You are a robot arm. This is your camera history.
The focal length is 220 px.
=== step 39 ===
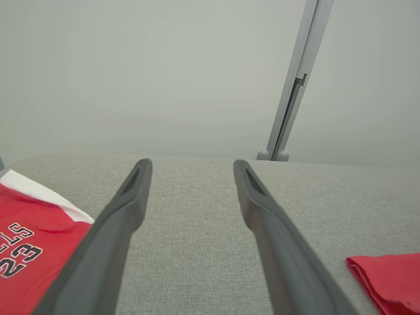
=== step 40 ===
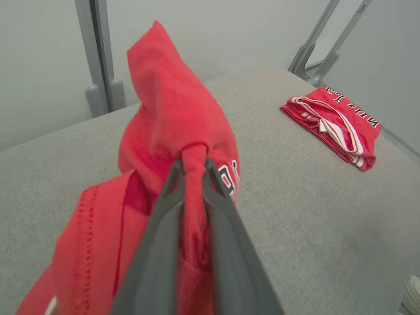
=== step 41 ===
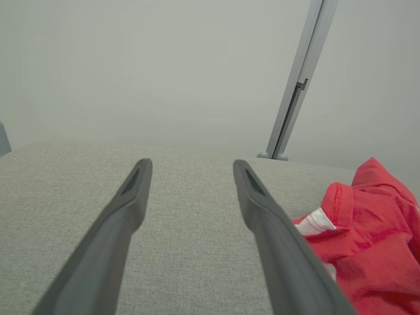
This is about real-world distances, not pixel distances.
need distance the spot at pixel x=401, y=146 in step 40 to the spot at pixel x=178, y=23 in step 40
1098 millimetres.
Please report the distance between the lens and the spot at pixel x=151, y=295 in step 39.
197 millimetres.
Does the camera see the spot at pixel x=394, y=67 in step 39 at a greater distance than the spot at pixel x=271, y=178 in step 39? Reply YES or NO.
YES.
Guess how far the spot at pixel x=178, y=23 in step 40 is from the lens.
585 millimetres.
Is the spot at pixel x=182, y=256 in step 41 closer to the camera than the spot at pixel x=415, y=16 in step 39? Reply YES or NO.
YES.
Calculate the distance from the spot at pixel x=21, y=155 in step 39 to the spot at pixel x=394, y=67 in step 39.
1248 millimetres.
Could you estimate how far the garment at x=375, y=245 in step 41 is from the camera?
189 millimetres.
